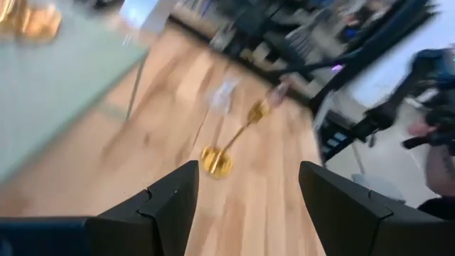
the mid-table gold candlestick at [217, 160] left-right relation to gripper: Left
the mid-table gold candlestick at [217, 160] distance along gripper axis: 28.3cm
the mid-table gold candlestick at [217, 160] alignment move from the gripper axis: Left by 3.4cm, down by 14.2cm
